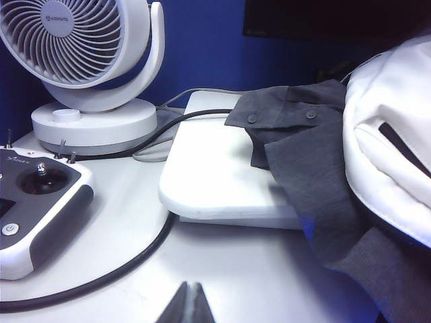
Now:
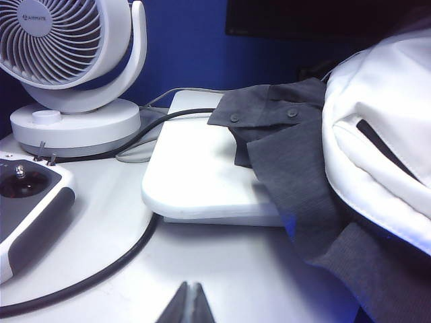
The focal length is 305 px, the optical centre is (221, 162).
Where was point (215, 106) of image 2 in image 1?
[232, 107]
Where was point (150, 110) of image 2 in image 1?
[166, 110]
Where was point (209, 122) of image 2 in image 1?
[225, 123]
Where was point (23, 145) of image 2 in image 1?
[44, 143]
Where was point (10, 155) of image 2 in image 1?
[31, 153]
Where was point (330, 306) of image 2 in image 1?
[347, 311]
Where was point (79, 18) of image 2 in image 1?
[99, 19]
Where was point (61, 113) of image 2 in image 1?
[80, 112]
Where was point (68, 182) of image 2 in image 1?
[87, 180]
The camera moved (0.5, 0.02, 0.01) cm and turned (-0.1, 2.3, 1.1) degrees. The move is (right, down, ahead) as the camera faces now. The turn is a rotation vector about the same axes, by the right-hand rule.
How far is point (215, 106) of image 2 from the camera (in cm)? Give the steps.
Same point in image 1: (232, 107)
Lens distortion: small
With the camera's turn undone = (232, 107) rotated by (0.1, -2.3, -1.1) degrees = (219, 106)
Parallax in x = 219 - 215 = 4 px, too small to triangulate
Depth: about 58.4 cm
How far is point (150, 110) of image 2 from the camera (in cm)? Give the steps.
Same point in image 1: (166, 110)
Lens distortion: small
With the camera's turn undone = (166, 110) rotated by (0.1, -2.3, -1.1) degrees = (152, 110)
Parallax in x = 152 - 150 = 2 px, too small to triangulate
Depth: about 66.7 cm
